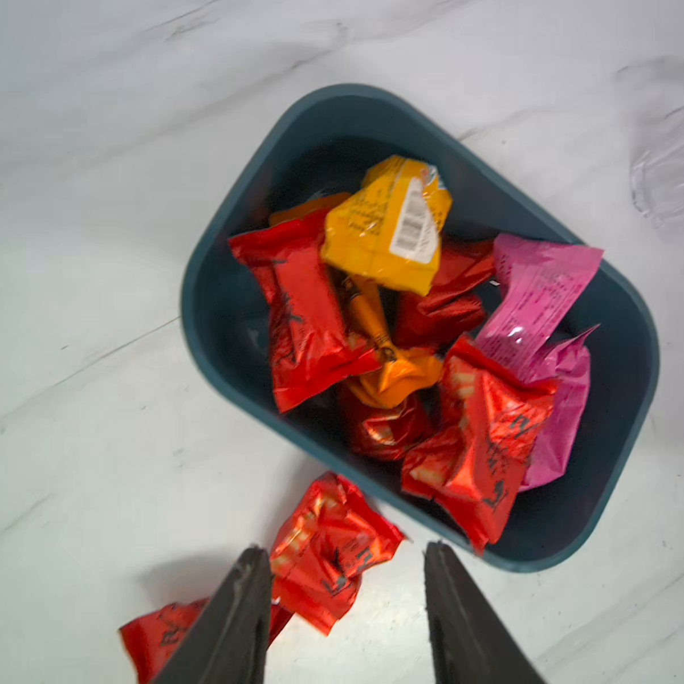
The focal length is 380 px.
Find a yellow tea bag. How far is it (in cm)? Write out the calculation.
Pixel: (384, 229)
Opposite edges: (373, 279), (401, 157)
Size in pixels = sqrt((401 - 373)**2 + (279 - 157)**2) = 125 px
True size ~ 6.1 cm
Depth = focal length * true size / size in pixels = 380 * 6.1 / 125 = 18.5 cm
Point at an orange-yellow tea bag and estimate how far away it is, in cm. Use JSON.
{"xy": [411, 369], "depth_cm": 18.9}
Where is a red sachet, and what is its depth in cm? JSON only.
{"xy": [464, 468], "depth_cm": 16.7}
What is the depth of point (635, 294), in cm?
21.0
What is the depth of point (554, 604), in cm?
27.0
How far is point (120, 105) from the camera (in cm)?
22.4
